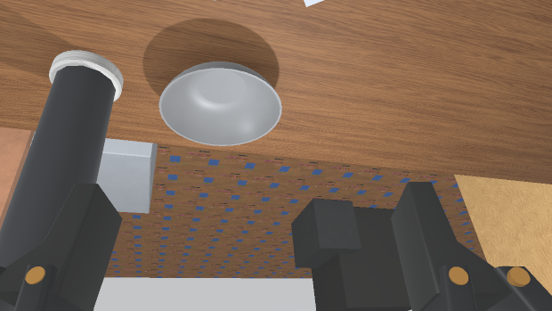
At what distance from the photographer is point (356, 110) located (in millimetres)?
616

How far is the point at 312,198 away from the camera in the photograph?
109.12 inches

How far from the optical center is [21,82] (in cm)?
50.8

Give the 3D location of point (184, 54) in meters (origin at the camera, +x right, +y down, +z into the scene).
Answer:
(-0.123, -0.136, 0.487)

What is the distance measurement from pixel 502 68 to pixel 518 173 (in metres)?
0.425

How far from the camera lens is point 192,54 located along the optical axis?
48.8cm

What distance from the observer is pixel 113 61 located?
1.598 ft

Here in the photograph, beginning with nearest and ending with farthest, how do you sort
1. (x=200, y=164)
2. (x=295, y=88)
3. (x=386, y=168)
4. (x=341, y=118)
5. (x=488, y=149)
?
(x=295, y=88), (x=341, y=118), (x=488, y=149), (x=200, y=164), (x=386, y=168)

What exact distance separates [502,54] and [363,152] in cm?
29.2

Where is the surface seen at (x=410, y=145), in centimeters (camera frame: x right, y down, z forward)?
(26.9, -2.0, 72.4)

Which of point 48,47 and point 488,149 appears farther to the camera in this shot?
point 488,149

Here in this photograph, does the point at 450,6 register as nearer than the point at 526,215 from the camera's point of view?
Yes

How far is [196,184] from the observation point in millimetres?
2451

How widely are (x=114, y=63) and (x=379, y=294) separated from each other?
259.1cm

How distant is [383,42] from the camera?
1.617ft

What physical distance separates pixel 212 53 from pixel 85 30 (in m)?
0.156

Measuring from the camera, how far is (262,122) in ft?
1.863
